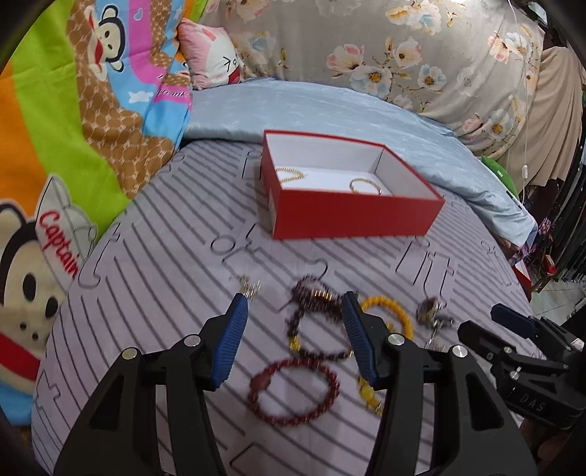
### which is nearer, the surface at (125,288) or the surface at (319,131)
surface at (125,288)

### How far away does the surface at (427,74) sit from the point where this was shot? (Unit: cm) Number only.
78.6

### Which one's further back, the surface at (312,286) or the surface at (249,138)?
surface at (249,138)

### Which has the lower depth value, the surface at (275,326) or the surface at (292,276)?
surface at (275,326)

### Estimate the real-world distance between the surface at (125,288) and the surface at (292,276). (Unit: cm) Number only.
16.6

